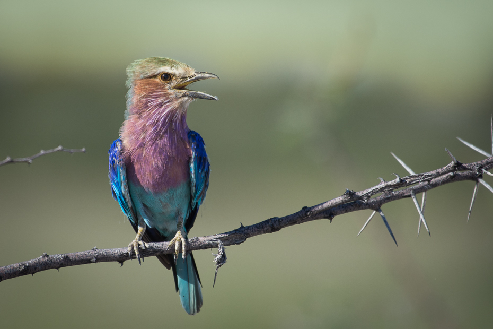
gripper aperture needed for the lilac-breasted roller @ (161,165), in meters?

Approximately 0.110 meters.

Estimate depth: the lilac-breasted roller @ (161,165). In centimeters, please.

Approximately 55.4 centimeters.

